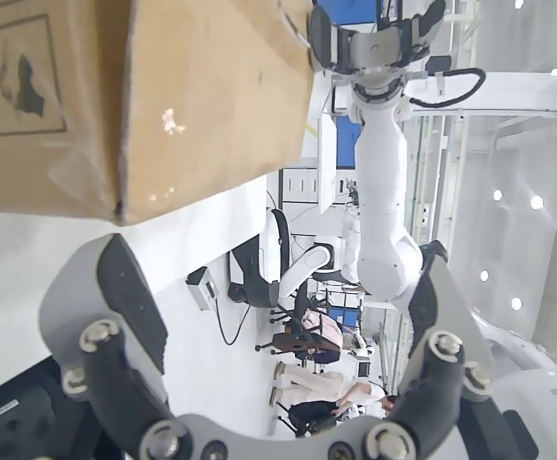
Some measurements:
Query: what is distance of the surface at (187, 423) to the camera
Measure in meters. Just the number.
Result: 0.063
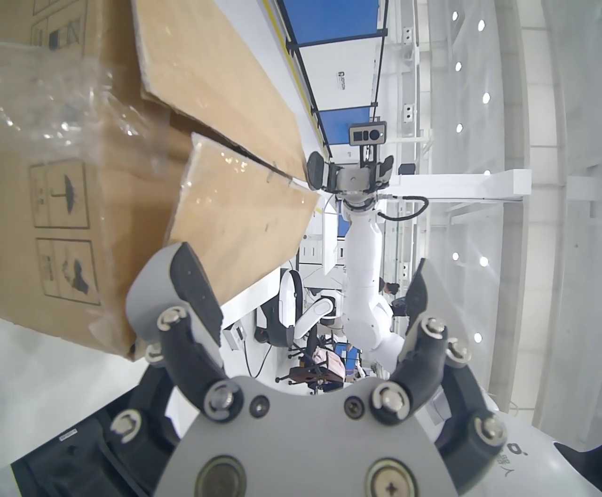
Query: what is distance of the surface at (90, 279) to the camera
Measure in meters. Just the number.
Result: 0.106
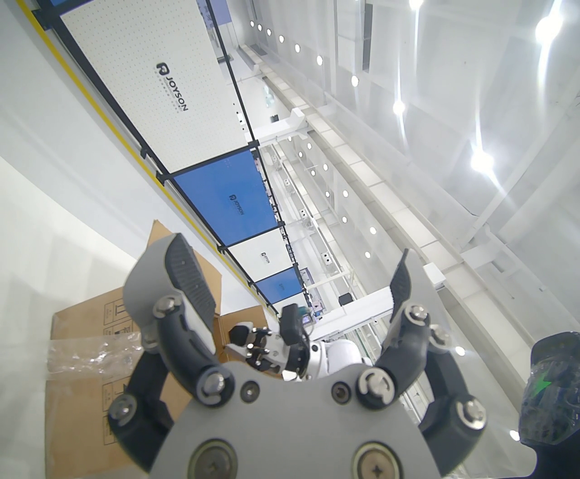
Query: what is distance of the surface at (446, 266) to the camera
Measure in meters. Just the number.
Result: 5.957
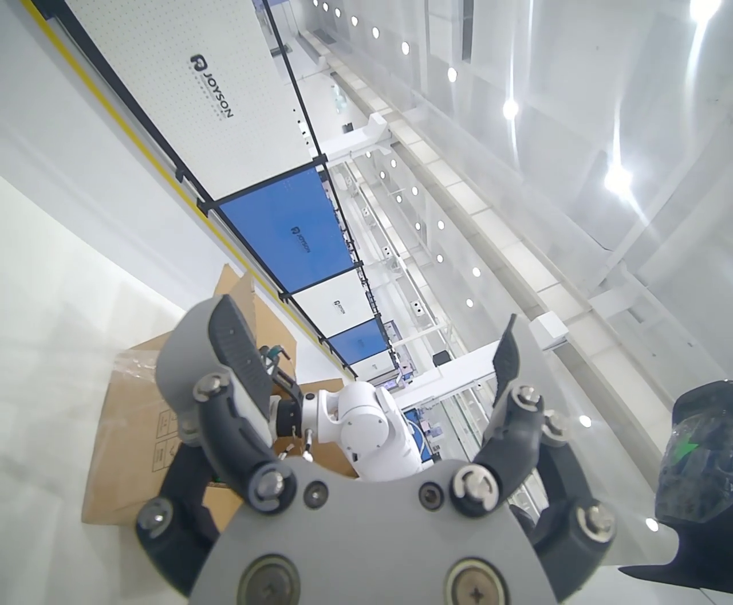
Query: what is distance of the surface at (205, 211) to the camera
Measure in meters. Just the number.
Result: 2.397
